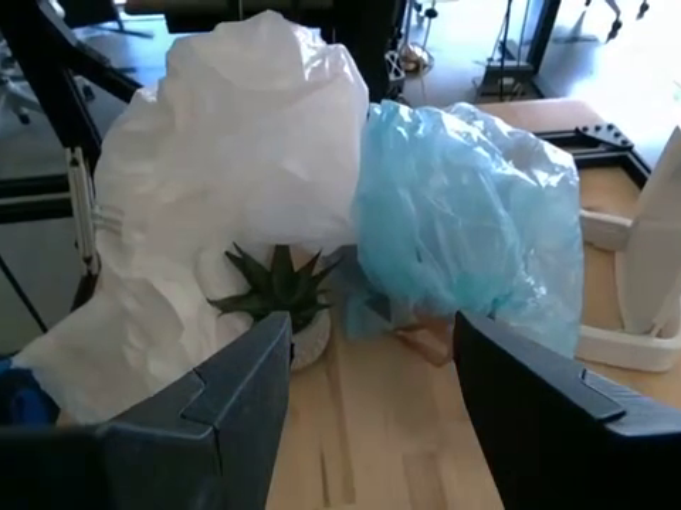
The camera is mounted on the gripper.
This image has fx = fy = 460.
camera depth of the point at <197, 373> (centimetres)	7
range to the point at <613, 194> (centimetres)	63
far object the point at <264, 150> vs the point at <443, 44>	point at <443, 44>
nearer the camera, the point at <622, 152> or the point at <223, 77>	point at <223, 77>
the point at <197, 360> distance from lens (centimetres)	36
